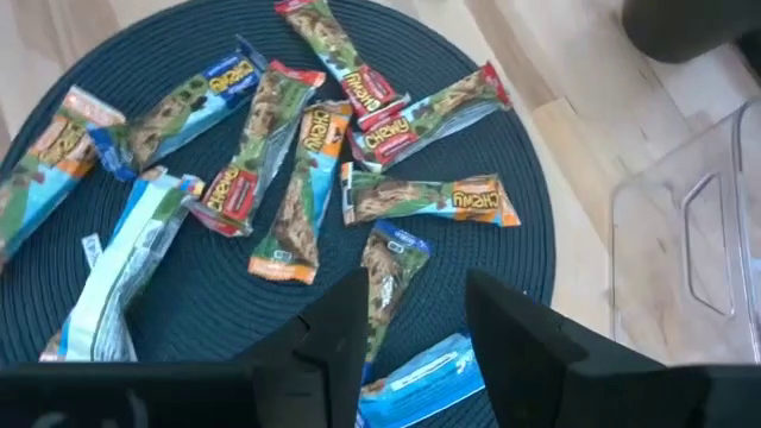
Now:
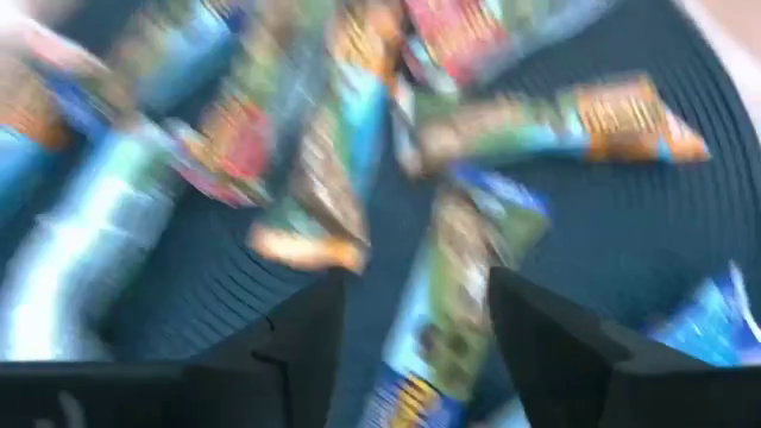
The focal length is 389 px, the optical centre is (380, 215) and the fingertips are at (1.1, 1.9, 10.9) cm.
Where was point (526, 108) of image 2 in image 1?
[422, 189]
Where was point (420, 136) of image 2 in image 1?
[355, 202]
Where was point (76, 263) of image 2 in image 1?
[117, 271]
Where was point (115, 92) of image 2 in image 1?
[142, 148]
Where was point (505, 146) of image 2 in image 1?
[407, 213]
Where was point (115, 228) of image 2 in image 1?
[144, 247]
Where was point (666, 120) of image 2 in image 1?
[501, 202]
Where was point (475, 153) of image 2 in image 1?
[388, 216]
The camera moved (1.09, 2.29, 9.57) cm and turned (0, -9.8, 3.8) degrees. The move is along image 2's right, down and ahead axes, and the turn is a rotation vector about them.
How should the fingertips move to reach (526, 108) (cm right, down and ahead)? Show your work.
Same point in image 1: (422, 189)
Lens distortion: small
Without the rotation = (422, 189) rotated by (0, 9.8, -3.8) degrees = (489, 183)
Shift in y = 183 − 108 = 75 px
Pixels from centre = 183 − 215 = -32 px
Depth = (focal length × move down − pixels from centre × move ahead) / shift = (389 × 2.29 − (-32) × 9.57) / 75 = (890.81 − (-306.24)) / 75 = 1197.05 / 75 = 16.0 cm
Right of the camera = (x − centre x) × depth / focal length = (526 − 380) × 16.0 / 389 = 6.0 cm
Down from the camera = (y − centre y) × depth / focal length = (108 − 215) × 16.0 / 389 = -4.4 cm
From the fingertips = (right, down, depth) − fingertips = (6.0, -4.4, 16.0) − (1.1, 1.9, 10.9) = (4.9, -6.3, 5.1) cm
Between the fingers? no
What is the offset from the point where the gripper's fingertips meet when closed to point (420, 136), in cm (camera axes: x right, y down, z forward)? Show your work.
Same point in image 1: (355, 202)
Lens distortion: small
Without the rotation = (355, 202) rotated by (0, 9.8, -3.8) degrees = (421, 201)
Shift in y = 201 − 136 = 65 px
Pixels from centre = 201 − 215 = -14 px
Depth = (focal length × move down − pixels from centre × move ahead) / shift = (389 × 2.29 − (-14) × 9.57) / 65 = (890.81 − (-133.98)) / 65 = 1024.79 / 65 = 15.8 cm
Right of the camera = (x − centre x) × depth / focal length = (420 − 380) × 15.8 / 389 = 1.6 cm
Down from the camera = (y − centre y) × depth / focal length = (136 − 215) × 15.8 / 389 = -3.2 cm
From the fingertips = (right, down, depth) − fingertips = (1.6, -3.2, 15.8) − (1.1, 1.9, 10.9) = (0.5, -5.1, 4.9) cm
Between the fingers? no
